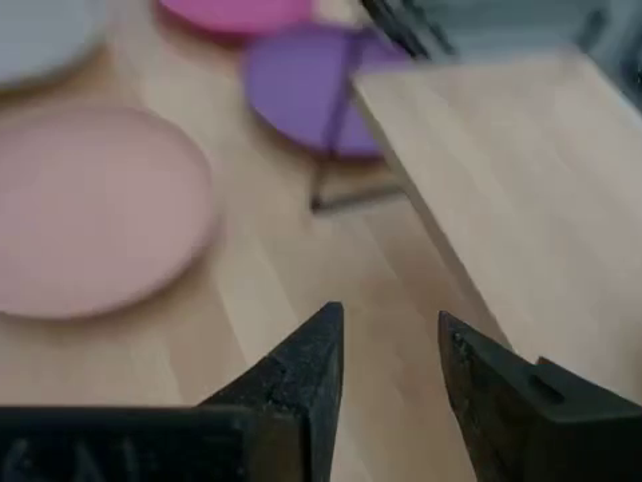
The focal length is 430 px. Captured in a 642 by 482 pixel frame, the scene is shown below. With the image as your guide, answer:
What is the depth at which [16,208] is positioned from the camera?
339 millimetres

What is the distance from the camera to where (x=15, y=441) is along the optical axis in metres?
0.039

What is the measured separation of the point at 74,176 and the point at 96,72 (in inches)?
5.01

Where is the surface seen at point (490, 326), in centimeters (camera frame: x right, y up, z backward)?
(7.6, -3.8, -19.2)

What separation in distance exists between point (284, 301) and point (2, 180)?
0.785ft

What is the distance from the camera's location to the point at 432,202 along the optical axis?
22.0cm

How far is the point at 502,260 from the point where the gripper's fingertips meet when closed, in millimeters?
121

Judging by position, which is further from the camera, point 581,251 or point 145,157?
point 145,157

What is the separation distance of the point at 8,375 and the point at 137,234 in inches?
4.80

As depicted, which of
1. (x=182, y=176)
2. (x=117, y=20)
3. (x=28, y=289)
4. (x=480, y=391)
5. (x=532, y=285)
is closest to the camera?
(x=480, y=391)

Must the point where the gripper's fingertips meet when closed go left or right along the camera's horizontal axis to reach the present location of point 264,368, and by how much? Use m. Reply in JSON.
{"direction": "left", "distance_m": 0.025}

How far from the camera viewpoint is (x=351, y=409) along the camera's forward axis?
0.300 metres

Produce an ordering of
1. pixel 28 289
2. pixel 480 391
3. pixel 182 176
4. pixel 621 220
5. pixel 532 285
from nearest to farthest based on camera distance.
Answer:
1. pixel 480 391
2. pixel 532 285
3. pixel 621 220
4. pixel 28 289
5. pixel 182 176

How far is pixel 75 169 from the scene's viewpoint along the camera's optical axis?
0.367m

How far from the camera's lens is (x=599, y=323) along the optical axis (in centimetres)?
19.3

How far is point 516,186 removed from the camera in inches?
9.25

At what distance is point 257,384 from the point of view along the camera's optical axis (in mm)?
66

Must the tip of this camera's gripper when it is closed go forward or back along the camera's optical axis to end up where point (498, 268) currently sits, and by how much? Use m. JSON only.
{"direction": "forward", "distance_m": 0.094}

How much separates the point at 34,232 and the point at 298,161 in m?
0.219

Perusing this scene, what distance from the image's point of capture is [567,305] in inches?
7.70

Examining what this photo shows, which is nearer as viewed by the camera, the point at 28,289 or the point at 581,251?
the point at 581,251

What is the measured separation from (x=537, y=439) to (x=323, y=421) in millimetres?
34

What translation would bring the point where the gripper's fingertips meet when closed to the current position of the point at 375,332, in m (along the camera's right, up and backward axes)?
(0.026, -0.051, -0.224)

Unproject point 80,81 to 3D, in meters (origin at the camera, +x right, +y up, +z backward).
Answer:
(-0.225, 0.150, -0.419)

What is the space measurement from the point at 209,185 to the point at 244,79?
0.120m

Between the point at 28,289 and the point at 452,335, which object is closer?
the point at 452,335

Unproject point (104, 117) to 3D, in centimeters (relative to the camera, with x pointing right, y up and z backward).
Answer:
(-18.9, 10.9, -39.1)
